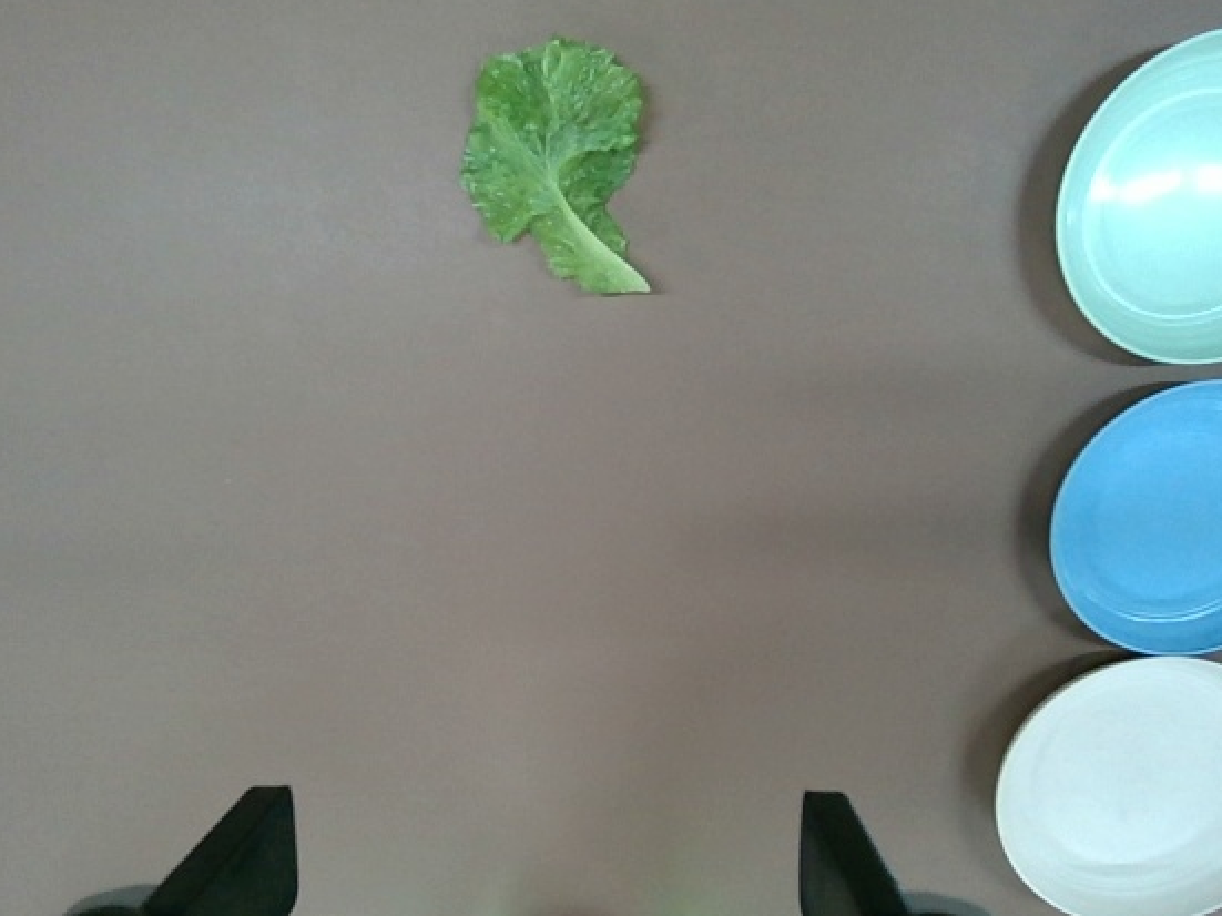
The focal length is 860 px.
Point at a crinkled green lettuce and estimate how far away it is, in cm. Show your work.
Position in the image: (553, 140)
Edges: (548, 43), (557, 276)
Apparent span = √((557 - 548)² + (276 - 43)²) = 233 px
Physical span ≈ 14.2 cm
Depth = focal length × physical span / apparent span = 860 × 14.2 / 233 = 52.4 cm
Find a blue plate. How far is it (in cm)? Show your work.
Position in the image: (1178, 515)
Edges: (1176, 387), (1176, 653)
Apparent span = 653 - 387 = 266 px
Physical span ≈ 19.6 cm
Depth = focal length × physical span / apparent span = 860 × 19.6 / 266 = 63.4 cm
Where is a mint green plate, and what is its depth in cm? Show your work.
Position in the image: (1183, 182)
Edges: (1179, 43), (1179, 362)
Apparent span = 362 - 43 = 319 px
Physical span ≈ 19.3 cm
Depth = focal length × physical span / apparent span = 860 × 19.3 / 319 = 52.0 cm
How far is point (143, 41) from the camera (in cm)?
55.1
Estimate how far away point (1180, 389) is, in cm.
56.7
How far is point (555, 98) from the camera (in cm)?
54.4
